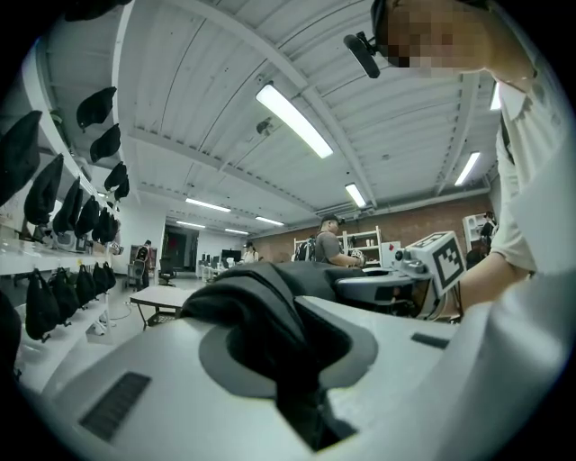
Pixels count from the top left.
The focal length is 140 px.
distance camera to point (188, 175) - 252 centimeters
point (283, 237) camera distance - 465 centimeters
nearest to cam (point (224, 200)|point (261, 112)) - point (261, 112)
